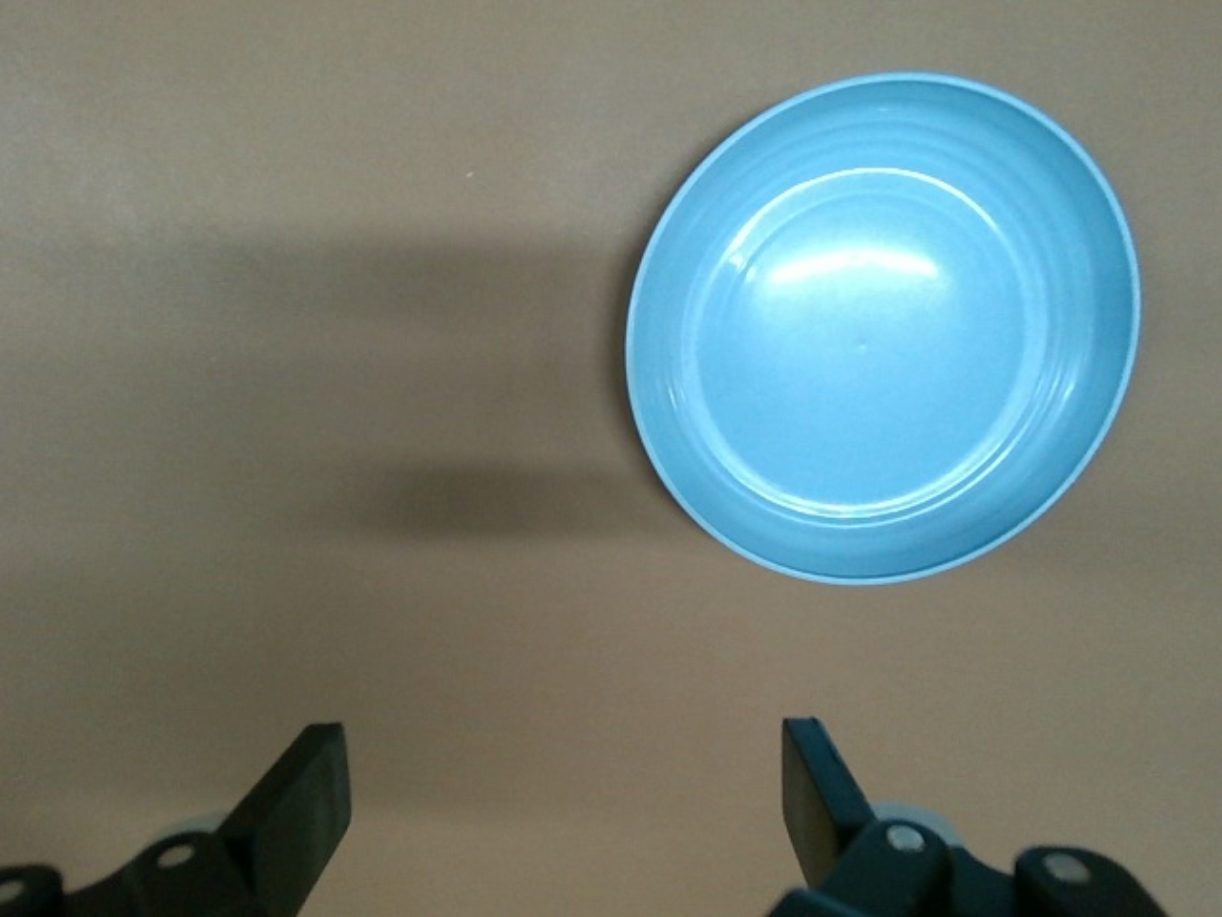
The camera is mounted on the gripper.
width of the blue plate @ (884, 314) in cm? Digits only.
Answer: 19.3
Tell me the distance from the camera to the blue plate @ (884, 314). Give it in cm. Digits only.
Answer: 29.8
